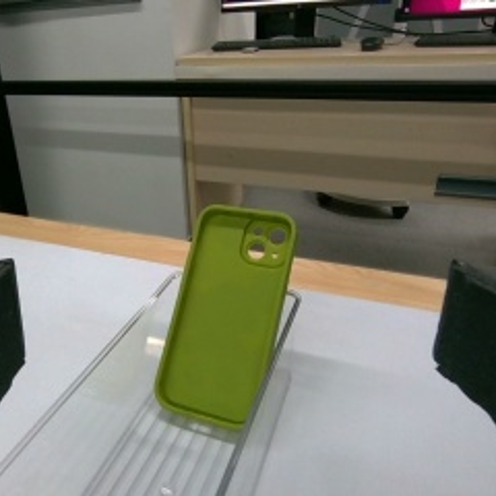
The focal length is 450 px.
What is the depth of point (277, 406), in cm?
31.4
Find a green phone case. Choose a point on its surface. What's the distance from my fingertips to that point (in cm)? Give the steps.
Where the fingertips would meet: pixel (222, 273), depth: about 11.2 cm
Green phone case: pixel (215, 356), depth: about 31.3 cm
Ahead = object depth - fingertip depth = 31.3 - 11.2 = 20.1 cm
Right of the fingertips: about 1.1 cm
Down from the fingertips: about 7.0 cm
Distance = sqrt(ahead^2 + right^2 + down^2) = sqrt(20.1^2 + 1.1^2 + 7.0^2) = 21.3 cm
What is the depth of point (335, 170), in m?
1.417
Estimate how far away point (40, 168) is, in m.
1.855
